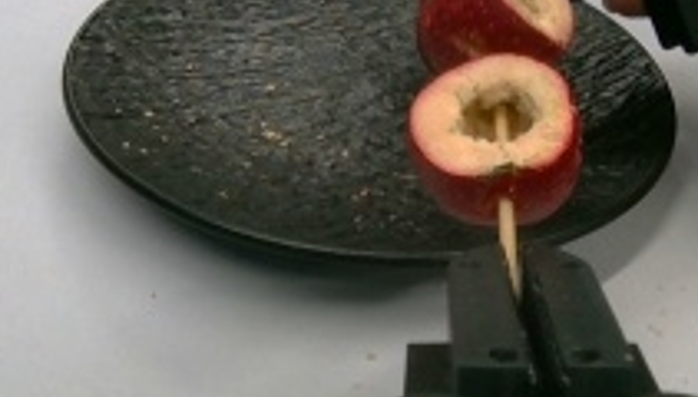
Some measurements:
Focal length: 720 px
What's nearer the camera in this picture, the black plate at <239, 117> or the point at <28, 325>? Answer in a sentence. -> Between the black plate at <239, 117> and the point at <28, 325>, the lens is nearest to the point at <28, 325>.
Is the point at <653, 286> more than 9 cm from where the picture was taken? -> Yes
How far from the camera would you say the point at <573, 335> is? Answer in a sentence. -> The point at <573, 335> appears at a camera distance of 8.0 cm.
